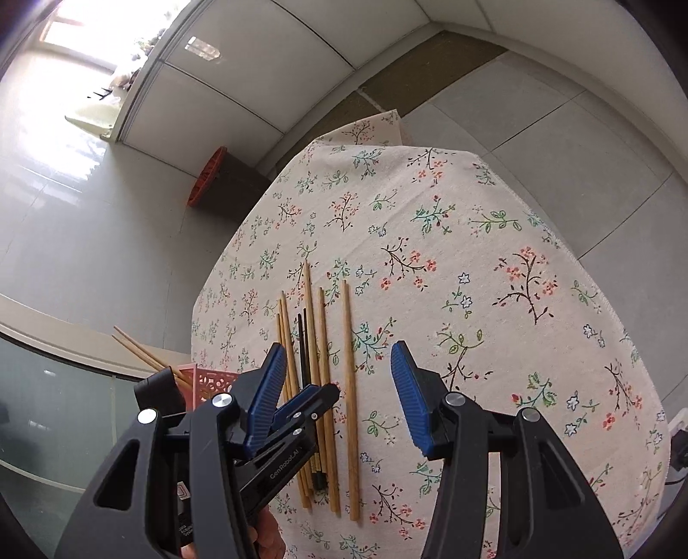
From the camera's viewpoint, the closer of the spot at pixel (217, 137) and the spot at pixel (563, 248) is the spot at pixel (563, 248).
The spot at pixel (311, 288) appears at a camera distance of 30.4 cm.
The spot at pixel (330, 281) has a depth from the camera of 28.5 cm.
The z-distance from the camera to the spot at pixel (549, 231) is 16.8 cm.
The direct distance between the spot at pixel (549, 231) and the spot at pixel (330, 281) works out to 22.3 cm.
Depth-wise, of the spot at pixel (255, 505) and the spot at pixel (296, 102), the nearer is the spot at pixel (255, 505).
